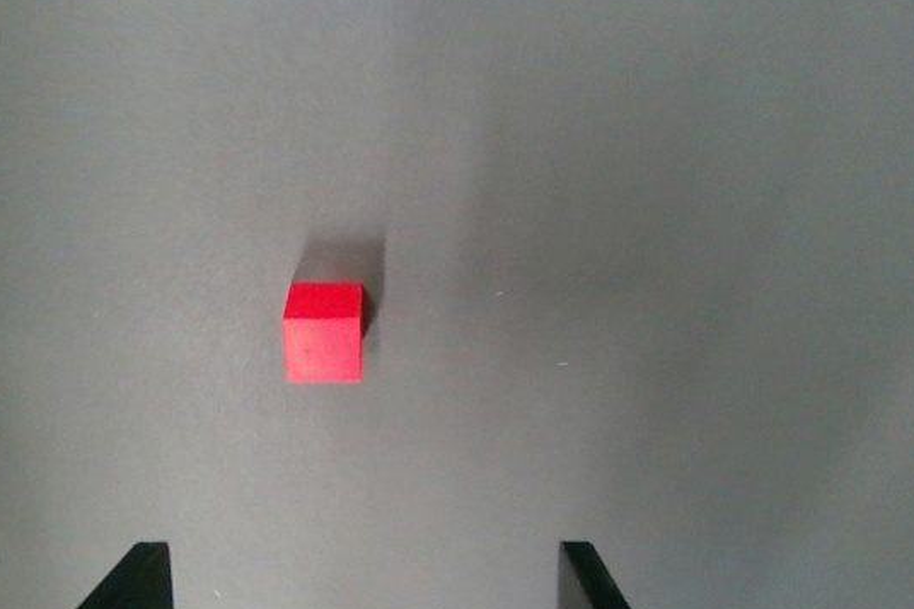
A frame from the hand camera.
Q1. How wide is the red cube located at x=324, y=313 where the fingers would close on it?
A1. 35 millimetres.

